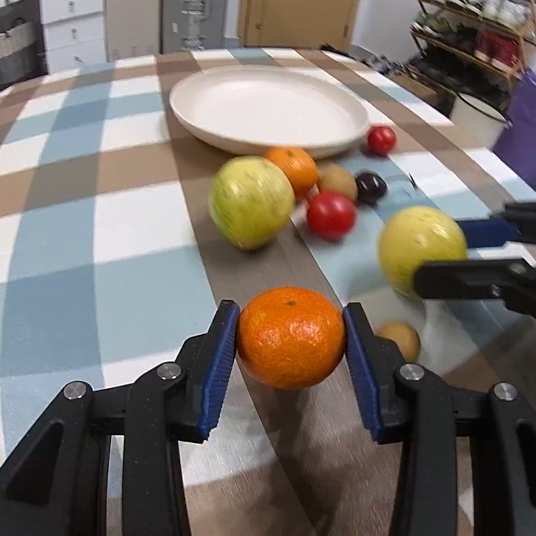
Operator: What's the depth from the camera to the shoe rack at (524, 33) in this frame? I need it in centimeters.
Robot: 90.2 centimeters
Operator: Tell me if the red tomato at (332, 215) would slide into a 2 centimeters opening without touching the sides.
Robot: no
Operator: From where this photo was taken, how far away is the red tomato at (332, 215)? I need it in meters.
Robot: 0.192 meters
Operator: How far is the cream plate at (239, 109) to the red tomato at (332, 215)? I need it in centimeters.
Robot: 19.1 centimeters
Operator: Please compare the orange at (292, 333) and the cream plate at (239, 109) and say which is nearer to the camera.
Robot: the orange
